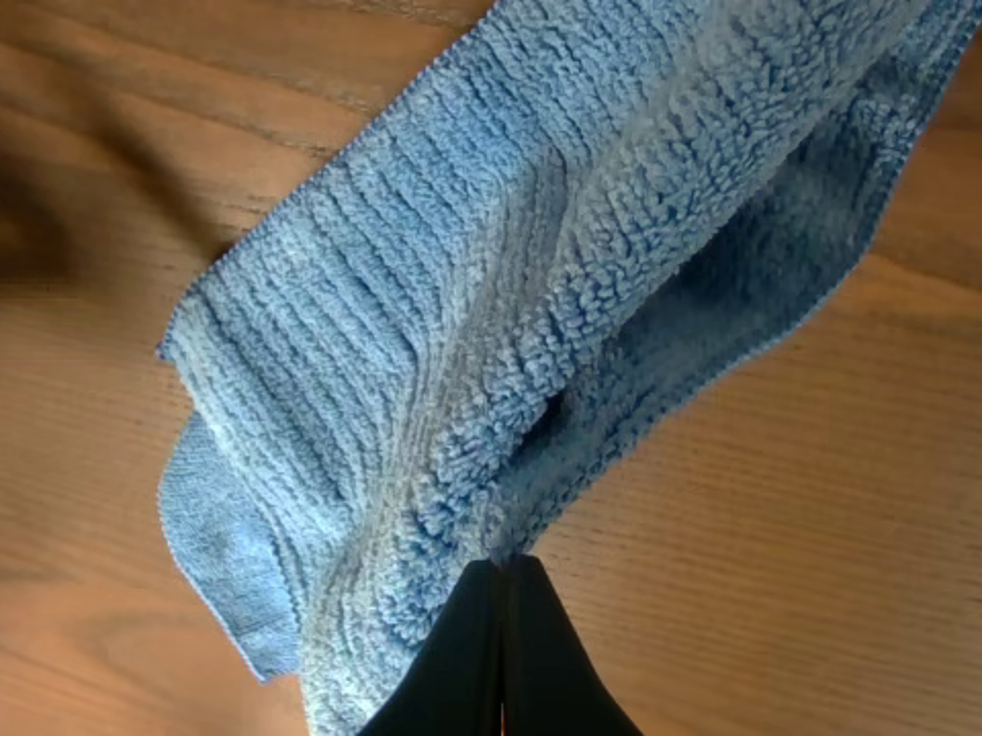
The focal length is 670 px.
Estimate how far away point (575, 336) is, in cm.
13.1
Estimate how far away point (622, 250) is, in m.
0.130
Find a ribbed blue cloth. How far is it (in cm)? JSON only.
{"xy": [590, 217], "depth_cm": 13.5}
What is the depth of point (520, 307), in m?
0.138
